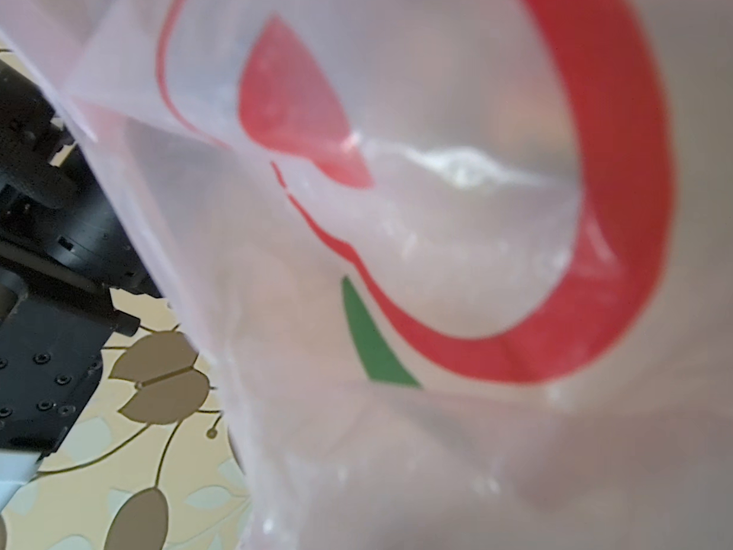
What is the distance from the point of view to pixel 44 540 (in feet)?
2.043

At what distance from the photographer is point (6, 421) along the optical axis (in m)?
0.195

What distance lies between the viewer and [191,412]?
76.1cm

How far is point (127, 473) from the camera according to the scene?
0.691 m

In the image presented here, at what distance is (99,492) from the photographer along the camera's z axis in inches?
26.28

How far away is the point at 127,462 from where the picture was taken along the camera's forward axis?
27.37 inches

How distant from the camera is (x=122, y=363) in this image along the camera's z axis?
2.413ft

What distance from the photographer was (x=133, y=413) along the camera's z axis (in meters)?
0.721

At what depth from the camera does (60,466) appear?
2.154ft
